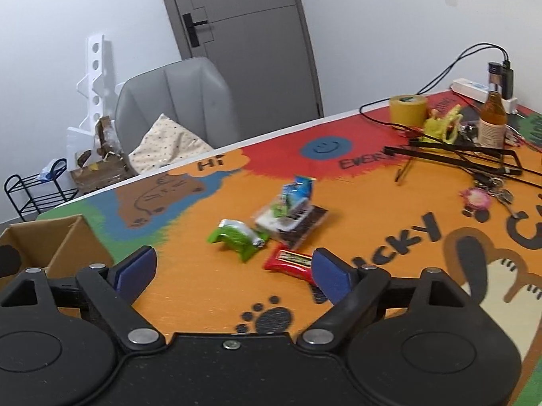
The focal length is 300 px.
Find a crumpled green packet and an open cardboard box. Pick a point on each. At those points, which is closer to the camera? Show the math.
Crumpled green packet: pixel (237, 237), depth ≈ 33.7 cm
Open cardboard box: pixel (64, 247), depth ≈ 26.7 cm
Depths: 26.7 < 33.7
Closer to the camera: open cardboard box
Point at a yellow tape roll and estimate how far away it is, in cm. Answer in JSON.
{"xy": [408, 108], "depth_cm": 47.0}
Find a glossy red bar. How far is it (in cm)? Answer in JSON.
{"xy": [289, 261], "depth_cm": 29.2}
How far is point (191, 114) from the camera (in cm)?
117.1
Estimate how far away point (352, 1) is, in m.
1.159
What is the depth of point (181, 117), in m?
1.183
